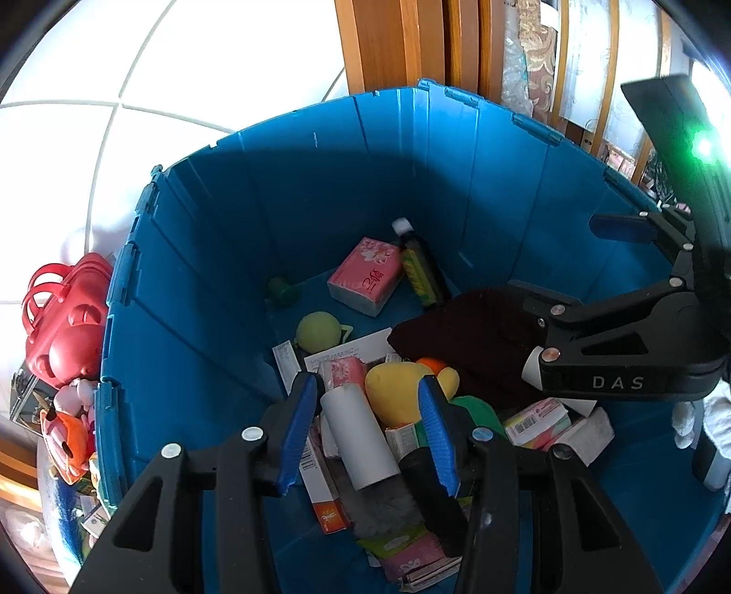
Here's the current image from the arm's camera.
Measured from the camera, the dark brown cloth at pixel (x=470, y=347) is 302 mm away.
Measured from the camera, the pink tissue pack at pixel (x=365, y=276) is 423 mm away.
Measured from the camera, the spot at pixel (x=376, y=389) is 288 mm away.
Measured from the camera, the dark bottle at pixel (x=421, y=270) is 406 mm away.
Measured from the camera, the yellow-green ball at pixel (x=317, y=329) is 395 mm away.
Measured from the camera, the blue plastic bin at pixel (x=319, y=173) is 366 mm away.
